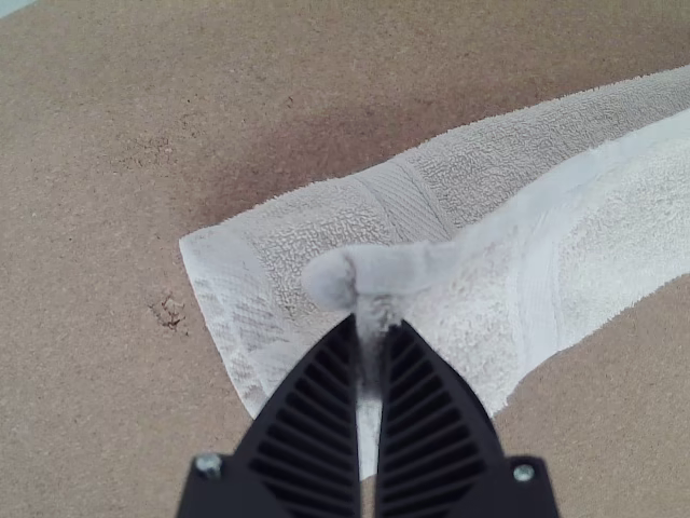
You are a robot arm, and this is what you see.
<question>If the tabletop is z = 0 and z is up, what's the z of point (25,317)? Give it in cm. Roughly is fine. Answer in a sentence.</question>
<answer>It's 0 cm up.</answer>
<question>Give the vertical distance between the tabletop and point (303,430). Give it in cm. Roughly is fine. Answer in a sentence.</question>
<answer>It's 14 cm up.</answer>
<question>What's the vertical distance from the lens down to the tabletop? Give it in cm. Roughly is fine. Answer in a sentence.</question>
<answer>The camera is at 24 cm.</answer>
